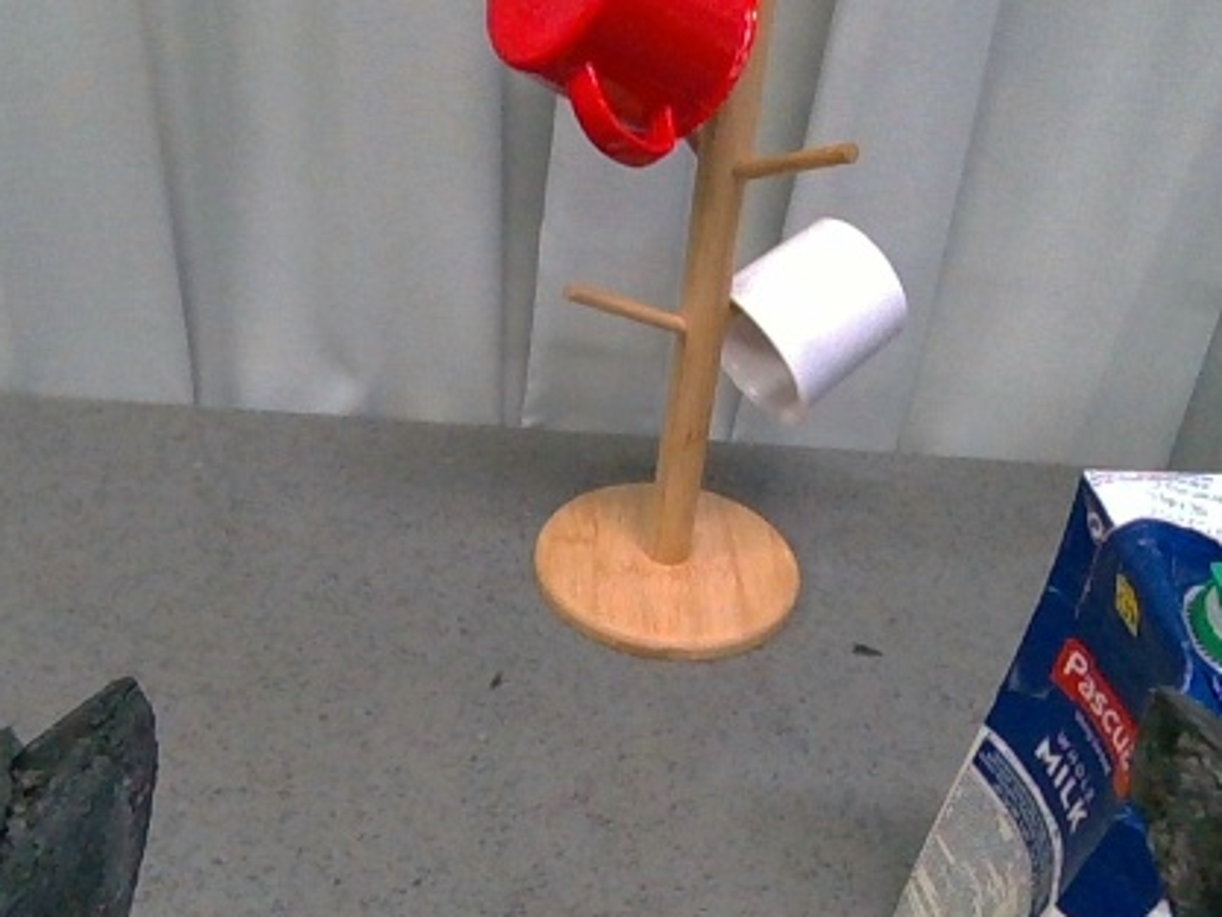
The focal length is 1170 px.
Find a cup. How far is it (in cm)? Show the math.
Pixel: (816, 303)
Edge pixels: (732, 381), (877, 248)
Size in the image = √((877 − 732)² + (381 − 248)²) = 197 px
Actual size ≈ 8.8 cm
Depth = focal length × actual size / size in the image = 1170 × 8.8 / 197 = 52.3 cm
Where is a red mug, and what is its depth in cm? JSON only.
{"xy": [628, 10], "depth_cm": 37.9}
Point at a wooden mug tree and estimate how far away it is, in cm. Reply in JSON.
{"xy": [660, 566], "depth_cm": 57.6}
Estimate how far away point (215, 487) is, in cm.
63.2
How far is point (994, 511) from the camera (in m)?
0.656
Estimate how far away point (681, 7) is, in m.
0.388
